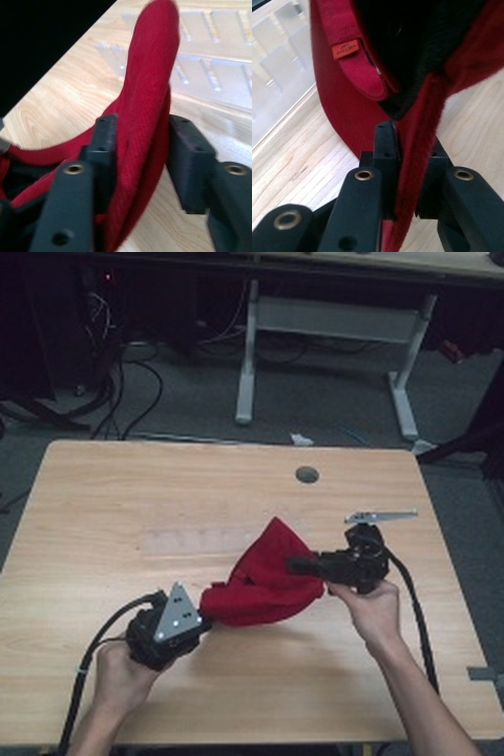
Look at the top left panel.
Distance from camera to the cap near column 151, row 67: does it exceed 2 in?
yes
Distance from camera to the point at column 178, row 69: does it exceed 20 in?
no
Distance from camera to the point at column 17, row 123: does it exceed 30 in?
no
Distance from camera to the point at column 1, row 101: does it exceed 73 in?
no
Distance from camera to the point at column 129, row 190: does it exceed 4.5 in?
no
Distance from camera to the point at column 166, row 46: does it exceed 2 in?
yes
